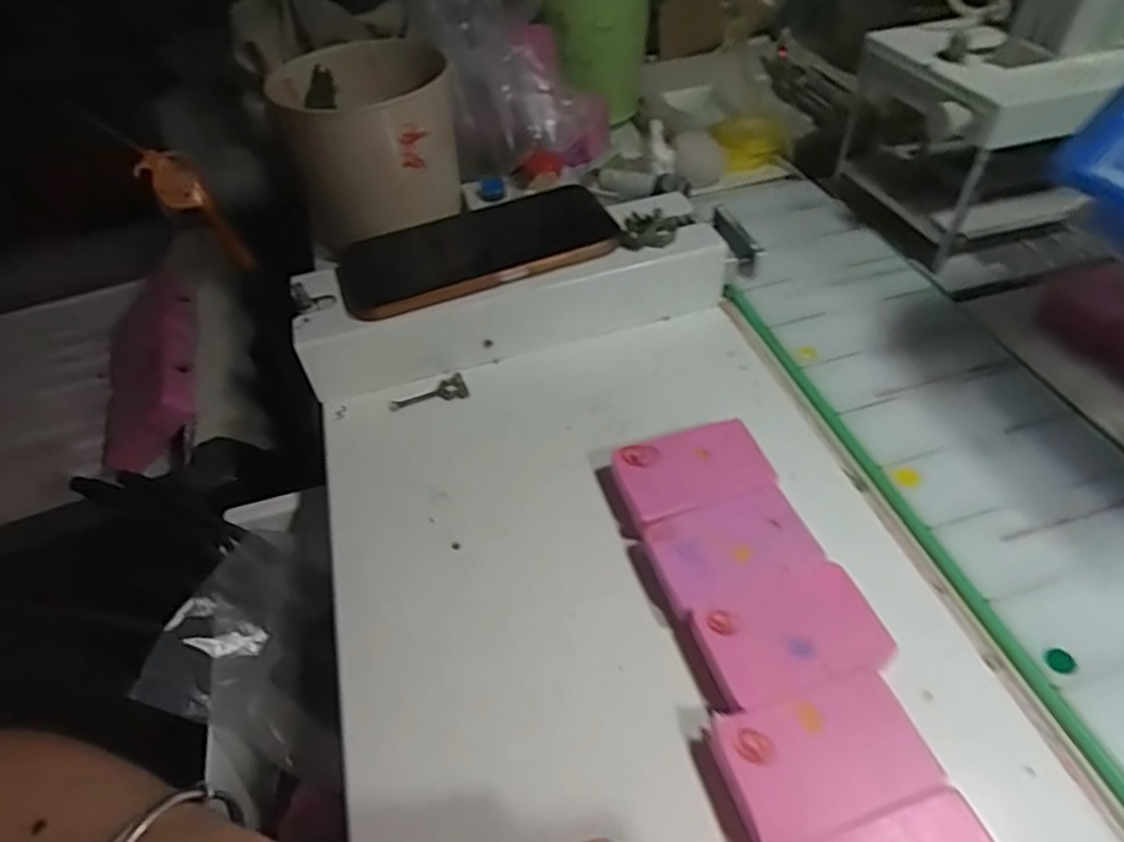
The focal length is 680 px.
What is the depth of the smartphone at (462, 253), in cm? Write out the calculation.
Edges: (340, 289), (608, 213)
Actual size parallel to the image plane ≈ 17.0 cm
Size in pixels = sqrt((608 - 340)^2 + (289 - 213)^2) = 279 px
Depth = focal length * actual size / size in pixels = 680 * 17.0 / 279 = 41.4 cm
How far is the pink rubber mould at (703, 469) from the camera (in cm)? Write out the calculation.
Edges: (619, 494), (757, 444)
Actual size parallel to the image plane ≈ 7.2 cm
Size in pixels = sqrt((757 - 619)^2 + (494 - 444)^2) = 147 px
Depth = focal length * actual size / size in pixels = 680 * 7.2 / 147 = 33.3 cm
